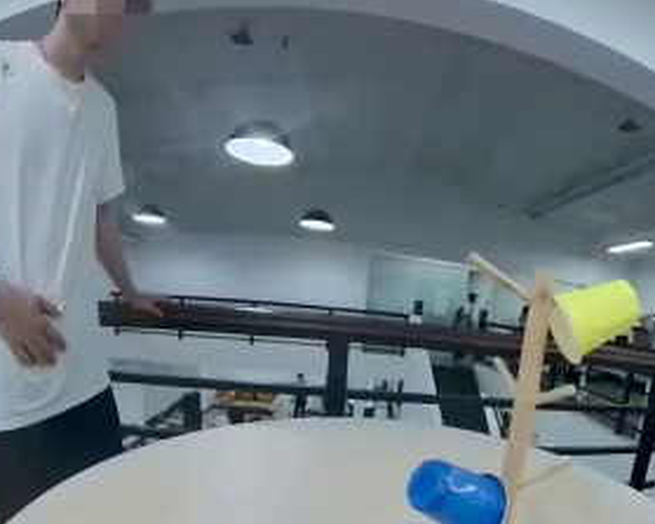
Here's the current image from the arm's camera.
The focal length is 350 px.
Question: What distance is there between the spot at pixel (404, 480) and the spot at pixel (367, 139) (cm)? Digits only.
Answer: 531.6

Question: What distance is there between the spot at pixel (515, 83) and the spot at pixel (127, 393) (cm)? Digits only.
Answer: 679.7

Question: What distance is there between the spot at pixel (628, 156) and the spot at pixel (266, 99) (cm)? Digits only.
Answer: 459.1

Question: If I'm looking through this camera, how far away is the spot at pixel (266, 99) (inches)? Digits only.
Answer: 180.5

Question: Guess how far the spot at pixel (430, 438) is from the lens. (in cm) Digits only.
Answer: 71.2

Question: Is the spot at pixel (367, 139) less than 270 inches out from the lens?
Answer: yes

